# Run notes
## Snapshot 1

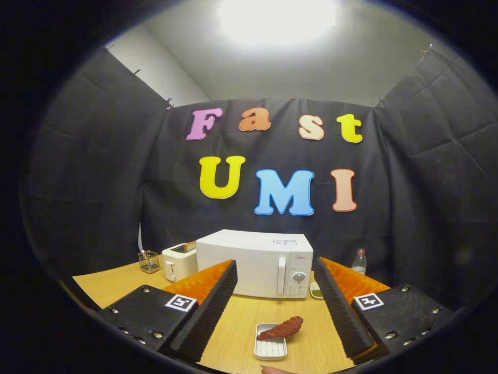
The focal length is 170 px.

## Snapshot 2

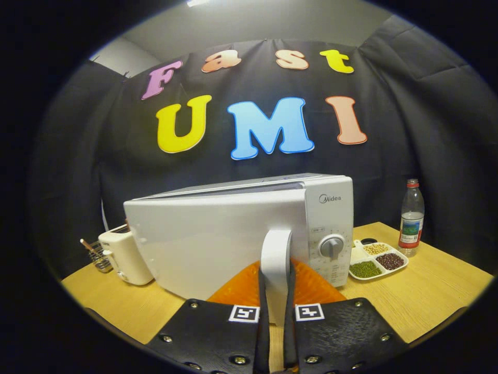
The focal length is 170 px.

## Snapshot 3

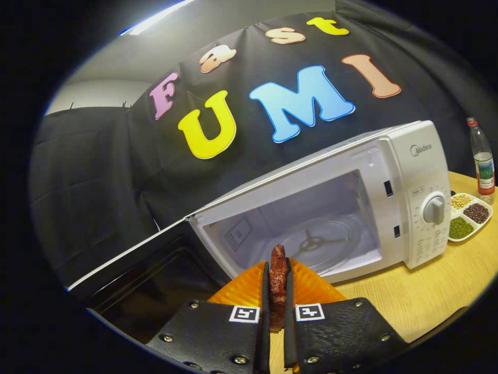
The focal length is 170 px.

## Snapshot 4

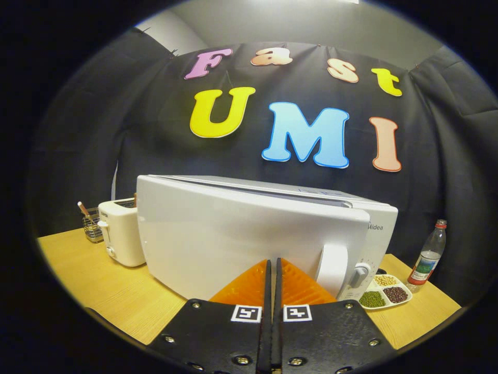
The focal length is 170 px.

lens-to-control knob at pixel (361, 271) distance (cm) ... 14.8
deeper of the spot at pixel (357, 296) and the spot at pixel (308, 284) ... spot at pixel (357, 296)
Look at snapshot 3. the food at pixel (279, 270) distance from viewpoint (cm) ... 11.2
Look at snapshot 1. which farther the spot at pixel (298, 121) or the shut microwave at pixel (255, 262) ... spot at pixel (298, 121)
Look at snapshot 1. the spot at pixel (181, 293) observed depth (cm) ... 8.3
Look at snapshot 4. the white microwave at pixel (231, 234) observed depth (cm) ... 15.2
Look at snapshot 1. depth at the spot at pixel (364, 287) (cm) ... 7.4
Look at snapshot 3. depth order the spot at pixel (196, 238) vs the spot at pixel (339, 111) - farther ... spot at pixel (339, 111)
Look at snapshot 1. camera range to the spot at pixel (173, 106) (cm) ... 131.9
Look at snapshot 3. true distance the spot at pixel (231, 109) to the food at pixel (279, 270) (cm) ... 68.6
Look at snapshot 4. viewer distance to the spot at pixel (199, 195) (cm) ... 16.5
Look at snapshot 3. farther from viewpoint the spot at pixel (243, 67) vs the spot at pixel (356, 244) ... spot at pixel (243, 67)
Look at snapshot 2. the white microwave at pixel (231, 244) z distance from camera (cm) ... 14.9
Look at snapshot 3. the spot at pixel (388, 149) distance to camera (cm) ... 11.7
